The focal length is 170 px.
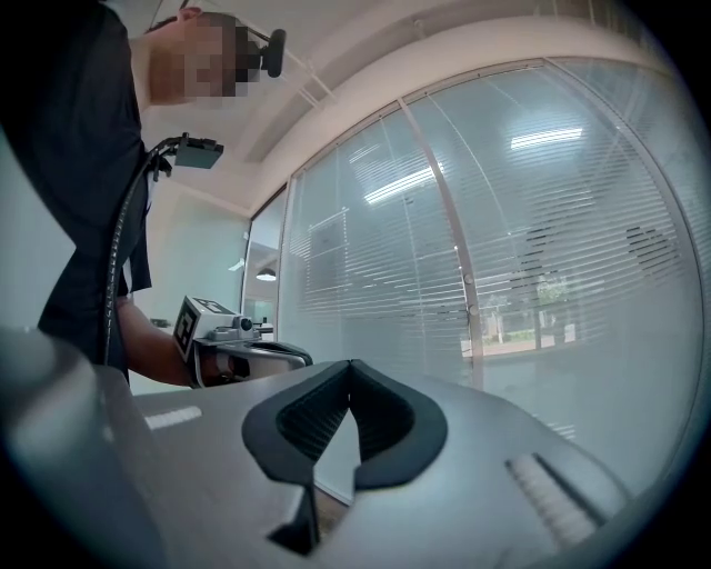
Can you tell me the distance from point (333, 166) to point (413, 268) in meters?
0.881

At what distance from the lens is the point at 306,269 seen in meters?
0.949

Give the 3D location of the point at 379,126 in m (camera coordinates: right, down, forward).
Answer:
(0.160, -0.950, 0.822)

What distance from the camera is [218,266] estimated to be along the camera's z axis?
149.1 centimetres

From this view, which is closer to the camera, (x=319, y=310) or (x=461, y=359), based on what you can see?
(x=461, y=359)

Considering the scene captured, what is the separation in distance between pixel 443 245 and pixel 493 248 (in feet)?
0.538

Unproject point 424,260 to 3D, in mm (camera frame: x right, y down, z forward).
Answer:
(256, -67, 573)

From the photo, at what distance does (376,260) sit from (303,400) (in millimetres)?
657

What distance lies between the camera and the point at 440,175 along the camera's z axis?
562mm

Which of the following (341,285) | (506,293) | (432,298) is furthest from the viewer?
(341,285)

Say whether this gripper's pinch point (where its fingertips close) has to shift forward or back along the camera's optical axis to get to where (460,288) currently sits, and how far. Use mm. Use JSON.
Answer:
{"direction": "forward", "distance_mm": 374}

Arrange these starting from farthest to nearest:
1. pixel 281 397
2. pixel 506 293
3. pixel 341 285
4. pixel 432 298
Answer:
pixel 341 285
pixel 432 298
pixel 506 293
pixel 281 397

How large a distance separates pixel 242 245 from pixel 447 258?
198.9 centimetres

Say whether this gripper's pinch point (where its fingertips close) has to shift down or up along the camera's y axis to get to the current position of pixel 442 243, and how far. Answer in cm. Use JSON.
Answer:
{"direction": "up", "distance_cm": 17.6}

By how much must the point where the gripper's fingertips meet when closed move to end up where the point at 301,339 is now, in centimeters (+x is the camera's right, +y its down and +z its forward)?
(-28.2, 28.3, 77.8)

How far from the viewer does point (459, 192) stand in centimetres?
51.5

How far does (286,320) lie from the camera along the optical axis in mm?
989

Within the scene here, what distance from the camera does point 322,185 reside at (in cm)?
100.7

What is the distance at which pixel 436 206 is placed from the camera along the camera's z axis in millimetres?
570

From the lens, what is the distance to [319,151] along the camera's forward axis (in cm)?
111.0

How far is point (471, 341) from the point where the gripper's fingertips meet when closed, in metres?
0.508

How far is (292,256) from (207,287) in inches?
45.84

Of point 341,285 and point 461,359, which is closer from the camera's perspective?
point 461,359

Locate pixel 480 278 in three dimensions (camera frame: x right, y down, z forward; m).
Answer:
(0.387, -0.003, 0.442)

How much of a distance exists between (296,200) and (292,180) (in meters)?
0.274

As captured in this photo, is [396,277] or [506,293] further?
[396,277]

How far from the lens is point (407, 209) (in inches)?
25.35
